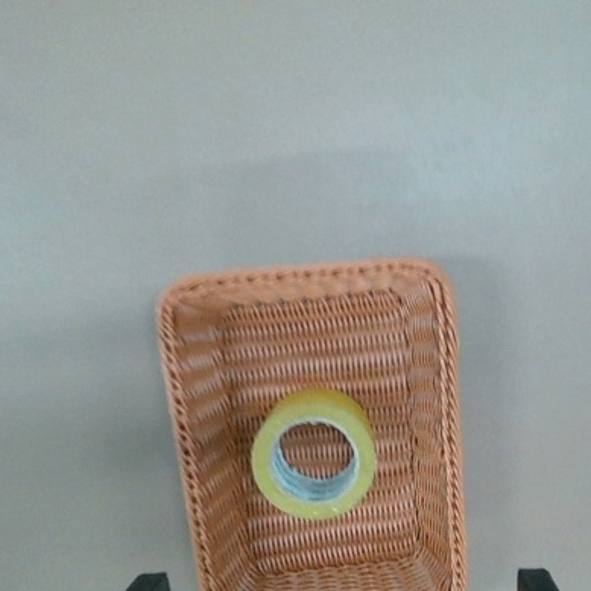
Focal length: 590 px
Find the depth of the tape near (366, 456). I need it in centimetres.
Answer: About 52.7 centimetres.
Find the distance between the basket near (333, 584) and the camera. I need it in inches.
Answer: About 22.8 inches.
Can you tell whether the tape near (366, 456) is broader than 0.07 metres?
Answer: Yes.
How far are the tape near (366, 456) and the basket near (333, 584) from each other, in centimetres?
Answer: About 14.9 centimetres.
